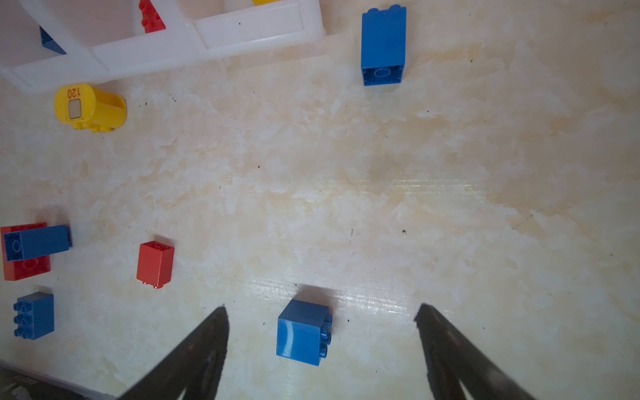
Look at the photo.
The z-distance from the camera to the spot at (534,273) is 6.8 inches.
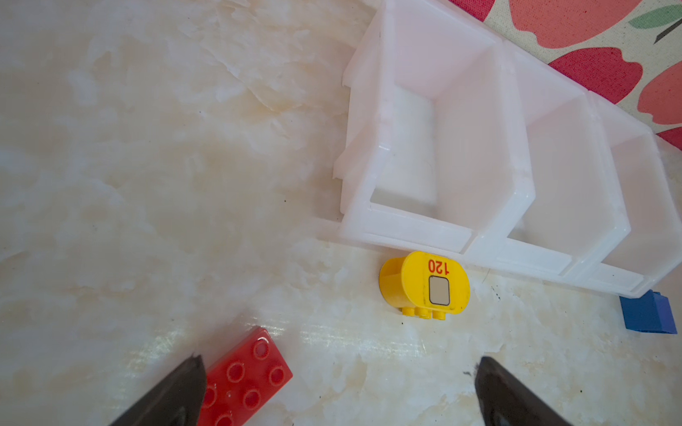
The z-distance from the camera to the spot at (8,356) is 5.3 inches.
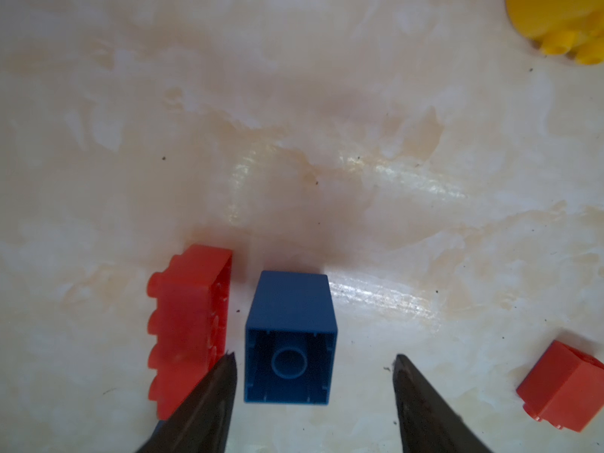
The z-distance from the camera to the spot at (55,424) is 6.1 inches.
